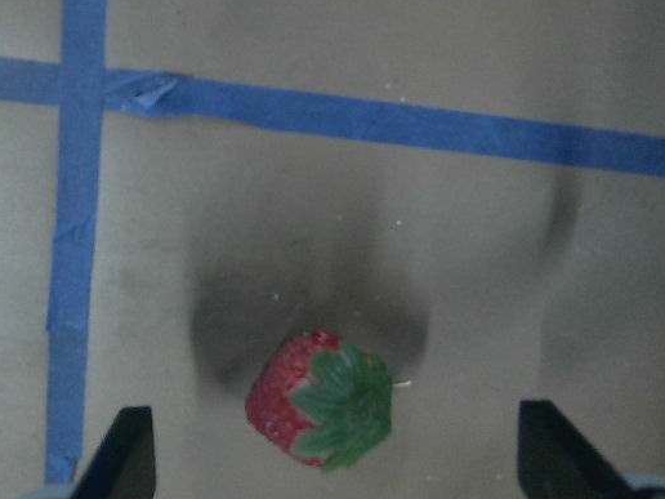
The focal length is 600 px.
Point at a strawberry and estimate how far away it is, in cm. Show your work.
Pixel: (317, 402)
Edge pixels: (268, 362), (383, 439)
Span in the image = sqrt((383 - 268)**2 + (439 - 362)**2) = 138 px
Real span ~ 3.2 cm
Distance from the camera = focal length * real span / span in the image = 600 * 3.2 / 138 = 13.9 cm
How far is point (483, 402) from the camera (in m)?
0.168
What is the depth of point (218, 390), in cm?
16.3
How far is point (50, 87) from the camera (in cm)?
14.0
